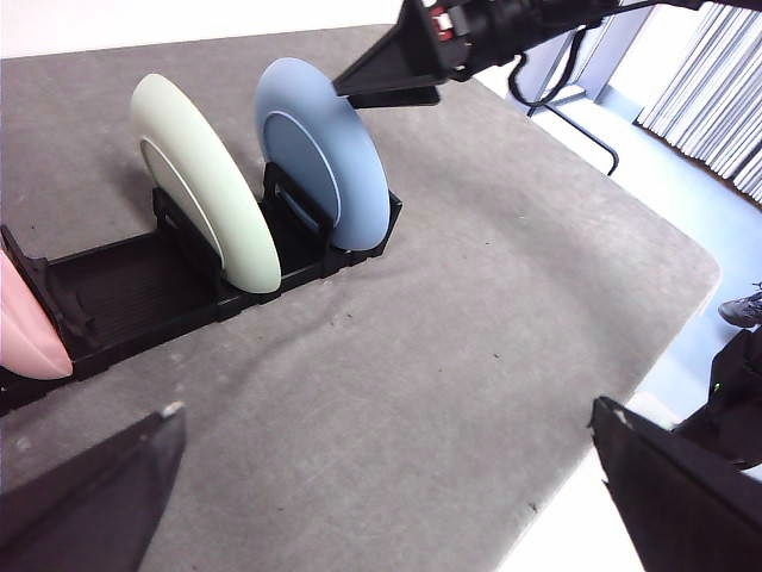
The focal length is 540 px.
Could you tell me the side and height adjustment to line the gripper up with the blue plate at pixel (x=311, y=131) (centimetres)? Reply in plain English. Move 6.8 centimetres left and 3.3 centimetres up.
Please estimate how far the blue plate lies ahead of the gripper tips along its pointing axis. Answer in centimetres. Reply in plain English. Estimated 37.2 centimetres.
